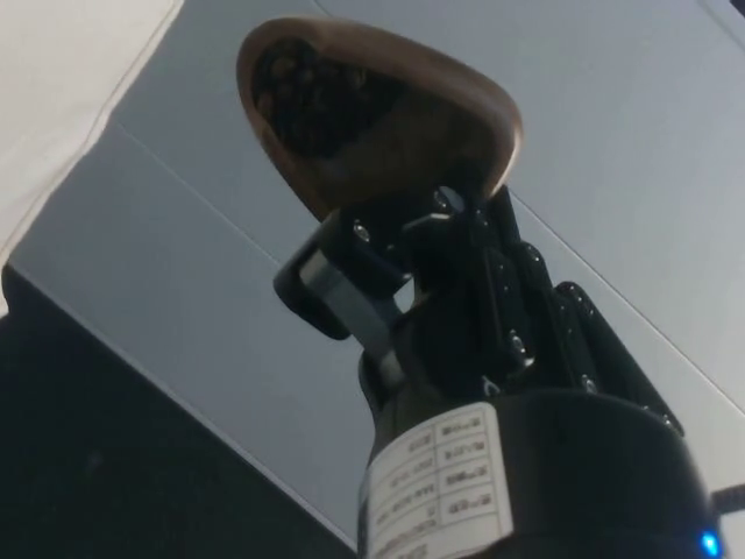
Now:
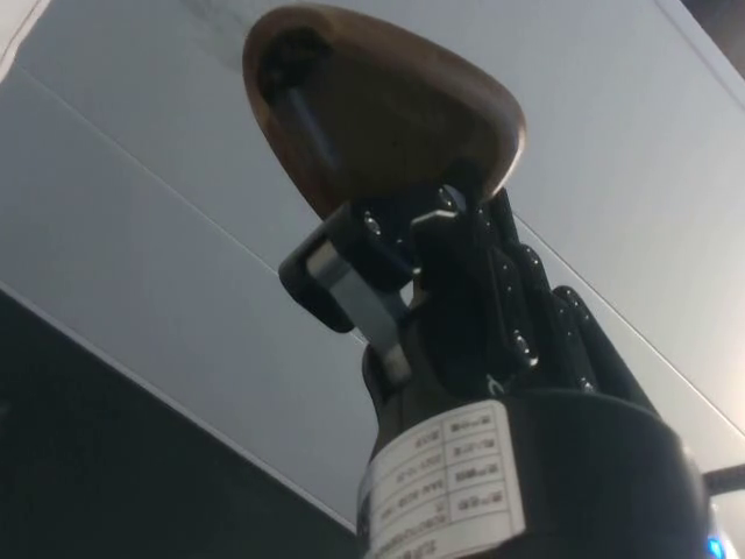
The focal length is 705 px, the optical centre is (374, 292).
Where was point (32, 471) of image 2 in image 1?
[116, 521]
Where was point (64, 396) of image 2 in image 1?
[153, 449]
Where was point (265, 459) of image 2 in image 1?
[345, 529]
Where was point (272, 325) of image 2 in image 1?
[356, 390]
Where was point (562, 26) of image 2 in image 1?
[662, 93]
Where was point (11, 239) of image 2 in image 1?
[116, 295]
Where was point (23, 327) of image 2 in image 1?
[121, 380]
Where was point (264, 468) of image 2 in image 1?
[344, 538]
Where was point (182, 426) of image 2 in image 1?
[263, 488]
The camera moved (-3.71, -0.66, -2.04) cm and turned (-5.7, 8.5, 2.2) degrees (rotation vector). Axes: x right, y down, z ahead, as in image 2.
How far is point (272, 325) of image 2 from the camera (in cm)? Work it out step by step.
In image 1: (356, 390)
Lens distortion: small
Without the rotation = (356, 390) rotated by (5.7, -8.5, -2.2) degrees = (253, 323)
Disparity in x = 253 - 272 = -19 px
Pixels from centre = 253 - 374 = -121 px
Depth = (focal length * move right - pixels from centre * move ahead) / disparity = (705 * (-3.71) - (-121) * (-2.04)) / (-19) = (-2615.55 - 246.84) / (-19) = -2862.39 / (-19) = 150.7 cm
